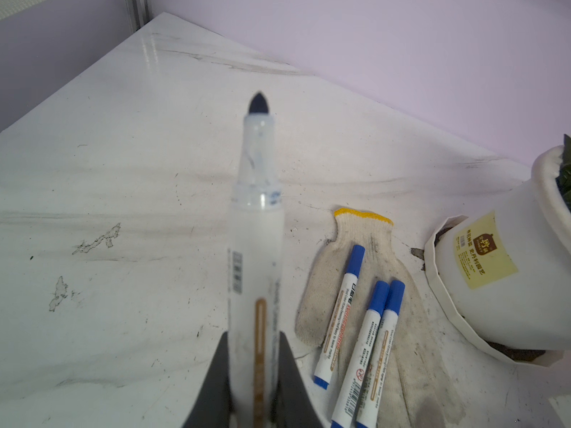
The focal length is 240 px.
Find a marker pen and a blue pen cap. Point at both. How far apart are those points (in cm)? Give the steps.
Marker pen: pixel (341, 308), depth ≈ 24.0 cm
Blue pen cap: pixel (358, 250), depth ≈ 27.1 cm
Gap across the image ≈ 5.7 cm
Depth gap = 27.1 − 24.0 = 3.1 cm
Straight-line distance = √(gap across the image² + depth gap²) = √(5.7² + 3.1²) = 6.5 cm
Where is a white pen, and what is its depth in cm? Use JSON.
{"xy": [367, 413], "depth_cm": 20.4}
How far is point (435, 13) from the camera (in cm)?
33.9
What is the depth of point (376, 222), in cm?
30.3
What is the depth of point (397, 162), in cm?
38.0
